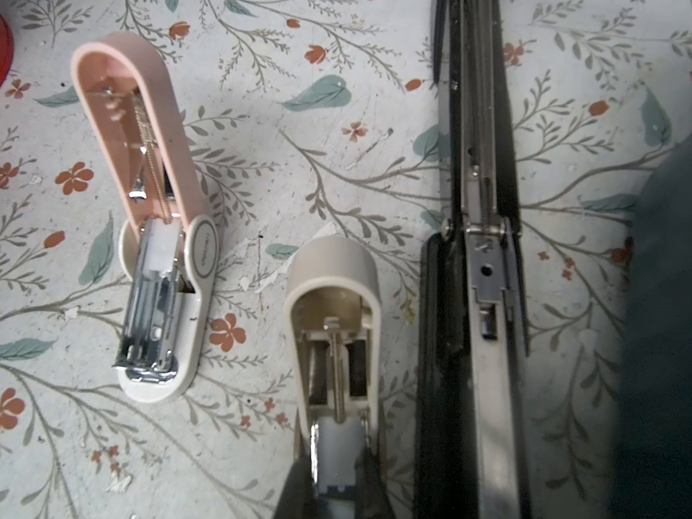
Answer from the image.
- the pink stapler @ (170, 121) depth from viewpoint (cm): 11.6
- depth of the black stapler @ (496, 378) (cm): 11.0
- the point at (190, 56) distance from lens (cm): 19.5
- farther of the point at (400, 70) and the point at (652, 263): point at (400, 70)
- depth of the point at (626, 21) (cm): 19.3
- the point at (18, 187) depth (from camera) (cm): 17.0
- sensor-to-point at (469, 175) distance (cm): 13.2
